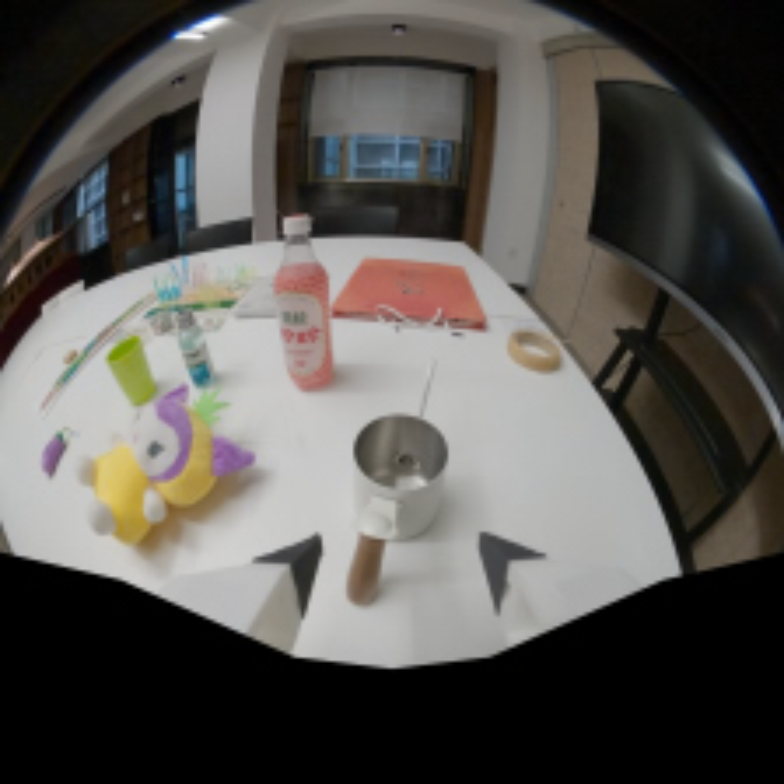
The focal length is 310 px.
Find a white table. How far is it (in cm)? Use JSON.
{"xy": [579, 439], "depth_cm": 35.3}
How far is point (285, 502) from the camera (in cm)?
27.4
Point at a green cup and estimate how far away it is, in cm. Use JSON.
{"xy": [131, 369], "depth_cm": 32.2}
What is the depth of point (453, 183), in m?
3.727
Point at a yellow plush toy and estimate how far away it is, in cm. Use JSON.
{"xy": [148, 474], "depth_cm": 20.8}
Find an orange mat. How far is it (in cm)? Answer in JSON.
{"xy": [411, 288], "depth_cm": 66.6}
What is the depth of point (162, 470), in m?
0.213
